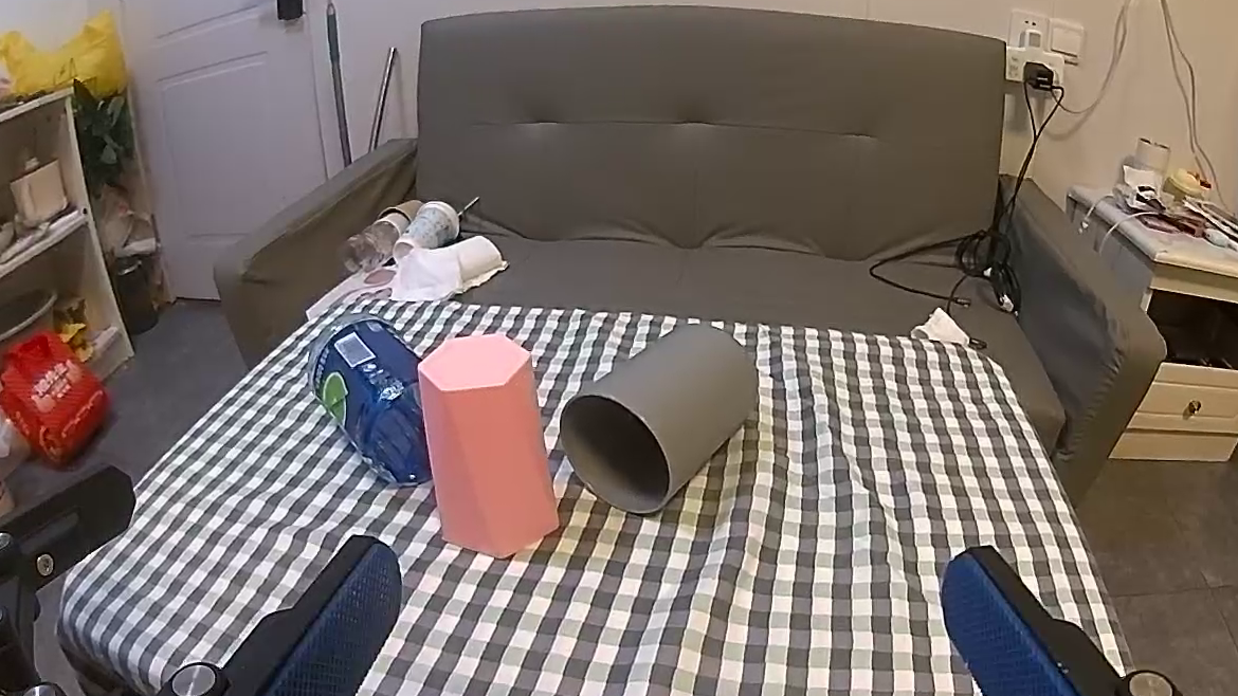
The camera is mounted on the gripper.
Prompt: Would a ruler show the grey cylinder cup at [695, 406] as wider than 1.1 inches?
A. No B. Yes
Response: B

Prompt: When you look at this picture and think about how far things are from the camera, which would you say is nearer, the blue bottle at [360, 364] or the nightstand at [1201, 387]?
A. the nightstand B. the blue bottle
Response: B

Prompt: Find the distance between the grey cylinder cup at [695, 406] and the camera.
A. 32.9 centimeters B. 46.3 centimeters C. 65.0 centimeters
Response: A

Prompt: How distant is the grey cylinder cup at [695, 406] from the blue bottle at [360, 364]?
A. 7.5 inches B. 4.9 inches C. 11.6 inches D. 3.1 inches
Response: A

